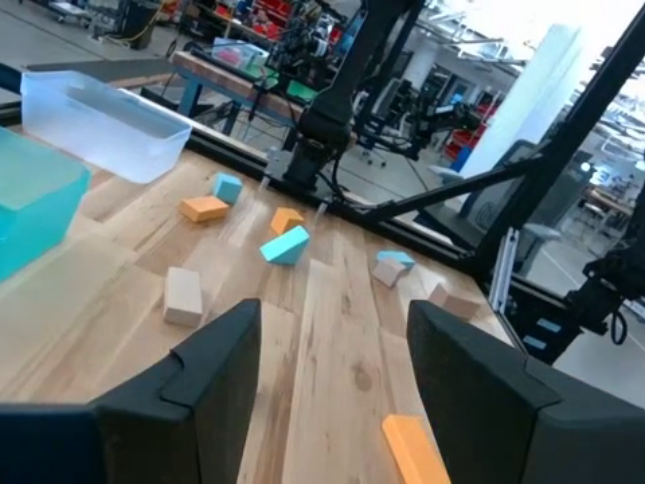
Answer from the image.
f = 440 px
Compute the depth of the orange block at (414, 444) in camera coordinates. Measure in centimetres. Seen from the camera, the orange block at (414, 444) lies at a depth of 34 cm.
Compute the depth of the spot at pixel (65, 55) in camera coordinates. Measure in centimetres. Seen from the camera, the spot at pixel (65, 55) lies at a depth of 392 cm.
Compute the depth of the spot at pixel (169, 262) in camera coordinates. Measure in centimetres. Seen from the camera, the spot at pixel (169, 262) lies at a depth of 42 cm.
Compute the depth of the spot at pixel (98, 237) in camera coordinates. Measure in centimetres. Seen from the camera, the spot at pixel (98, 237) lies at a depth of 40 cm.
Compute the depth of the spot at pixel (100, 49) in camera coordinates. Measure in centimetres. Seen from the camera, the spot at pixel (100, 49) lies at a depth of 456 cm.
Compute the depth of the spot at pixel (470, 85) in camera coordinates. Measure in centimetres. Seen from the camera, the spot at pixel (470, 85) lies at a depth of 417 cm.
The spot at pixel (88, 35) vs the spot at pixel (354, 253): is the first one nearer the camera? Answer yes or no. no
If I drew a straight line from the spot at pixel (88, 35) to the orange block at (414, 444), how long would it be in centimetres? The straight-line distance between the spot at pixel (88, 35) and the orange block at (414, 444) is 596 cm.
